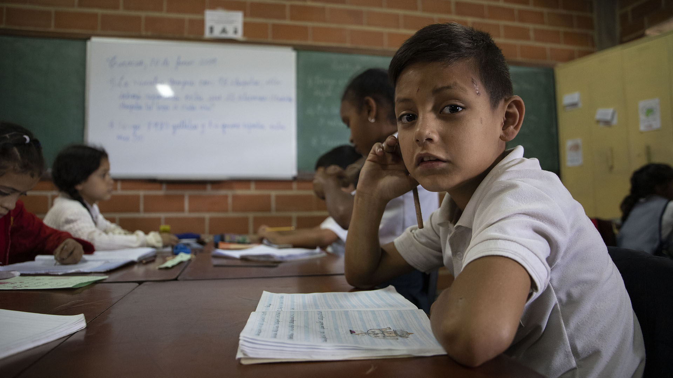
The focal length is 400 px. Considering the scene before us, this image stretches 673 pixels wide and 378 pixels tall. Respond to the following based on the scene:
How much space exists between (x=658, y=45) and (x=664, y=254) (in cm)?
130

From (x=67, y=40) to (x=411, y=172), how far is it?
264 centimetres

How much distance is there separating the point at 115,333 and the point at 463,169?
59cm

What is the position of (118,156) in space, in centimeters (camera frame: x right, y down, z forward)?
(-135, -20, 250)

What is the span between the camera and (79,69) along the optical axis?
248 centimetres

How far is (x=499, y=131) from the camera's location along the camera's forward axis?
2.43ft

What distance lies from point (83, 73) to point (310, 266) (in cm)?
217

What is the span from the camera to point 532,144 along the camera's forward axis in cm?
307

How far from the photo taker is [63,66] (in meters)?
2.47

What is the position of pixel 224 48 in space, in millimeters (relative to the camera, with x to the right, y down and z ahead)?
(-735, -924, 2646)

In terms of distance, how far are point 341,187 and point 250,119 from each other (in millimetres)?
1146

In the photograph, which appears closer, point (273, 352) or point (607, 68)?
point (273, 352)

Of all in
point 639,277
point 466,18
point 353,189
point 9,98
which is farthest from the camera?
point 466,18

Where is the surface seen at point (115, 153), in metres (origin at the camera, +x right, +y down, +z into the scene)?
(-1.37, -0.22, 2.49)

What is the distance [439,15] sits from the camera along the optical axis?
2967mm

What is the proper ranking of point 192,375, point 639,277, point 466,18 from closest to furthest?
point 192,375 < point 639,277 < point 466,18

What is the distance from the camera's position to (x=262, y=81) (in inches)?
105

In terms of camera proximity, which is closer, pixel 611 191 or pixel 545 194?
pixel 545 194

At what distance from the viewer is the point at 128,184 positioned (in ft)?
8.22

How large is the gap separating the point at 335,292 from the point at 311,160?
1.94 m

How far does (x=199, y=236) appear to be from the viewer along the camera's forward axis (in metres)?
2.25

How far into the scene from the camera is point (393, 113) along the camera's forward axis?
1.43m

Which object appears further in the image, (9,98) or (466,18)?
(466,18)
